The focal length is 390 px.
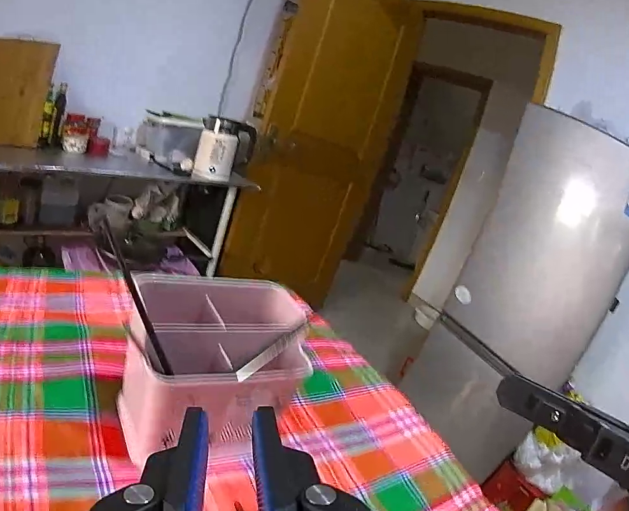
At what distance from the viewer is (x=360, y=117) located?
6.355 ft

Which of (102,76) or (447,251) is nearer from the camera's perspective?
(102,76)

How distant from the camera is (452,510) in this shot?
14.06 inches

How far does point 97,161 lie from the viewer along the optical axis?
1.220 m

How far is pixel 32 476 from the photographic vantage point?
0.211 m

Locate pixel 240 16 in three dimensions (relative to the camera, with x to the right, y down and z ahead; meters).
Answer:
(-0.287, -1.178, 1.627)

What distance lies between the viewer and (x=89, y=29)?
1.219m

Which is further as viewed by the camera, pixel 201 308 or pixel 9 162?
pixel 9 162

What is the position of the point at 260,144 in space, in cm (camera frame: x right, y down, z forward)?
(-21.4, -47.7, 161.2)

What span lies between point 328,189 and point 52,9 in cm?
155.9

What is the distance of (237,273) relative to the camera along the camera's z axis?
1856 millimetres

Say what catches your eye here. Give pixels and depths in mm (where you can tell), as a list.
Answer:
- pale utensil (252, 368): 297 mm
- dark chopstick (143, 317): 254 mm
- pink bin (213, 369)

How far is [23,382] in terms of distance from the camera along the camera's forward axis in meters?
0.289

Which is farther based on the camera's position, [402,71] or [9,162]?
[402,71]

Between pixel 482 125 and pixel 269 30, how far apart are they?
1876 mm

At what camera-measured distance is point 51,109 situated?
1216mm

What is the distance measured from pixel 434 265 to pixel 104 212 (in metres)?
2.530

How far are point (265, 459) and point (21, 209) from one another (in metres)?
1.619
